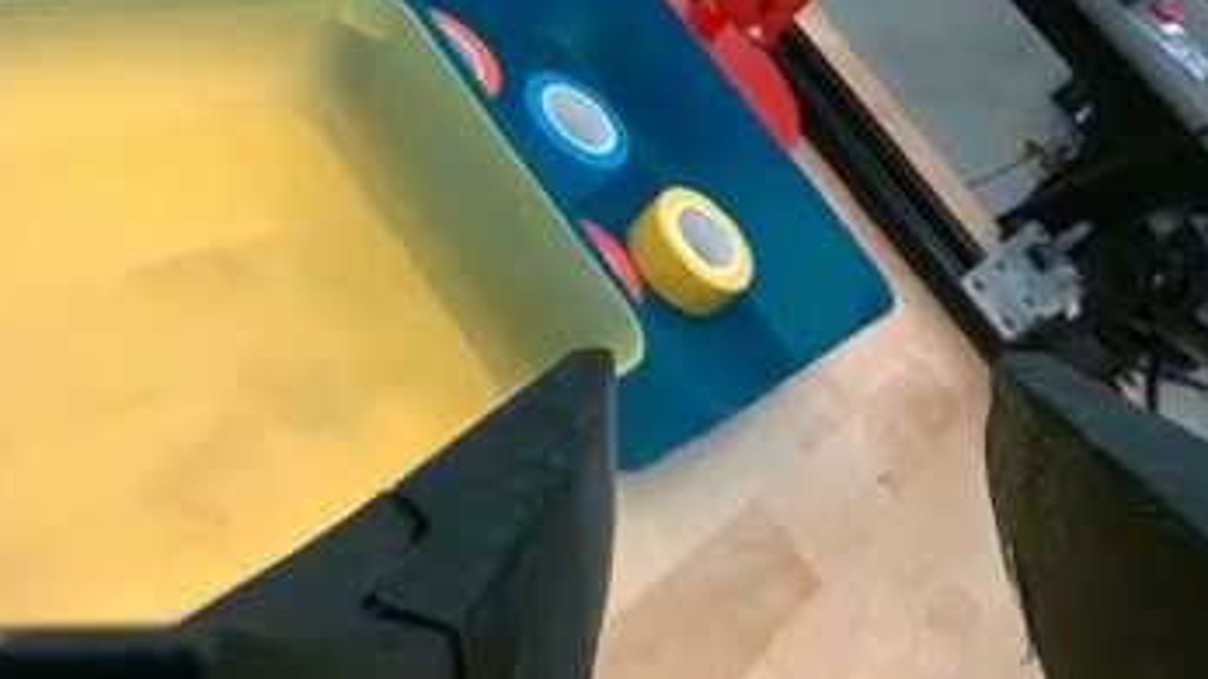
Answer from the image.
Starting from the centre of the picture, which direction leads away from the yellow bin @ (74,269), right or left?
[1] right
[2] left
Answer: 1
To drag the yellow bin @ (74,269) toward the middle of the image, which side of it do you hold, left or right?
[1] left
[2] right
Answer: 2
